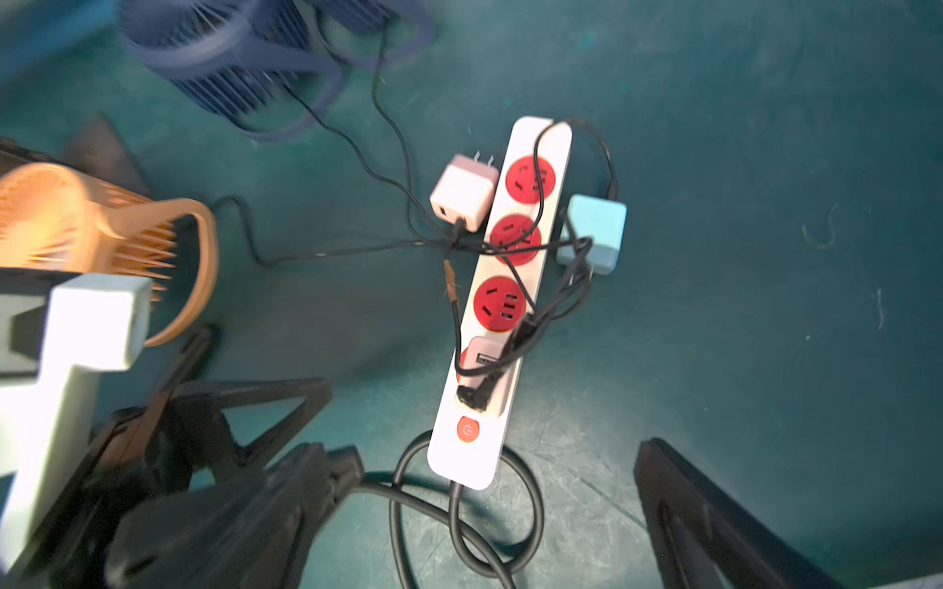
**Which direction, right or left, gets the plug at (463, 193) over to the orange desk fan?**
Left

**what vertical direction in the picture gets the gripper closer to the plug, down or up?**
Up

